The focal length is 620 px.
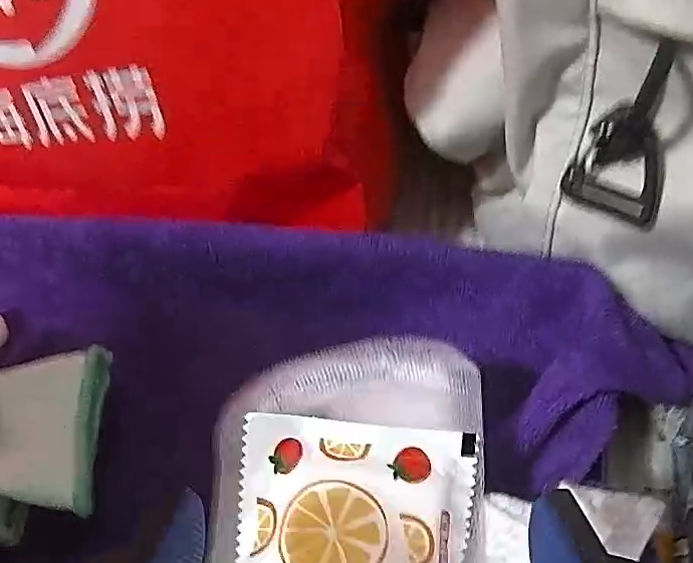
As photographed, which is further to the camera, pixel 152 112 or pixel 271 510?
pixel 152 112

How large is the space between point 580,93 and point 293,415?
0.135 metres

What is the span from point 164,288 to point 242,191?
0.053 metres

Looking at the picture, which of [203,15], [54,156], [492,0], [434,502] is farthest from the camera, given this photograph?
[54,156]

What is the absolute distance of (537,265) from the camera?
0.674ft

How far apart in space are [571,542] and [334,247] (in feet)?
0.498

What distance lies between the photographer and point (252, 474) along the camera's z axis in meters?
0.156

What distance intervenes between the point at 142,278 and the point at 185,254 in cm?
2.4

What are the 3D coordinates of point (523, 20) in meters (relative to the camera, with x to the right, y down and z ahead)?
(0.055, -0.083, 0.177)

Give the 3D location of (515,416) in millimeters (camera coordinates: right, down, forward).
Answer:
(52, 42, 183)

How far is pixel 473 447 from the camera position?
0.154 m

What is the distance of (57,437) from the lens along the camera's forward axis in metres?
0.190

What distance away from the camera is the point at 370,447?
0.157 metres

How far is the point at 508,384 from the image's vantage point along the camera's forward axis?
0.193m

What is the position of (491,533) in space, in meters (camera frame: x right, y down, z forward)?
(0.035, 0.061, 0.139)

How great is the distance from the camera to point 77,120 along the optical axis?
0.699 ft

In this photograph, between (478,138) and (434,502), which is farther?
(478,138)

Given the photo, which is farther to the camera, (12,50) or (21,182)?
(21,182)

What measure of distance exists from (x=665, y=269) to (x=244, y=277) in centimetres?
15.2

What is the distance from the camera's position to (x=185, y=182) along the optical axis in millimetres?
226

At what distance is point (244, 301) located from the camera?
0.774ft

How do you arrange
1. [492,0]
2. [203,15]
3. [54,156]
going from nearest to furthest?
[203,15] < [492,0] < [54,156]

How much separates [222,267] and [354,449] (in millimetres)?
104
